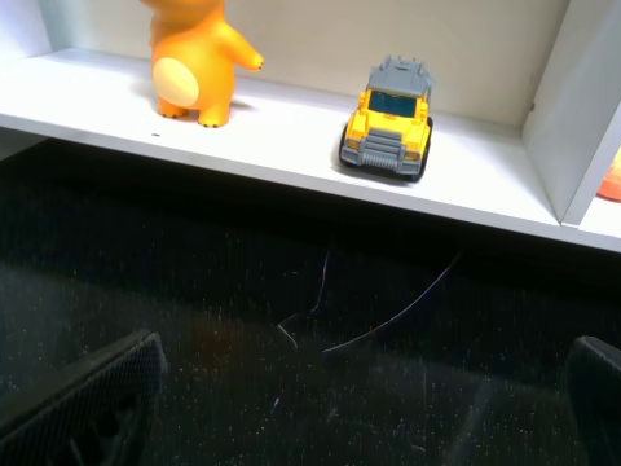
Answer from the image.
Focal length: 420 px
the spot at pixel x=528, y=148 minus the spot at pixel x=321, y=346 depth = 7.3 cm
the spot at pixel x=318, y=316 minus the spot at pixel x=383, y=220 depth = -11.7 cm
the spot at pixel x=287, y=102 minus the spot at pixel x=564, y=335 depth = 9.8 cm
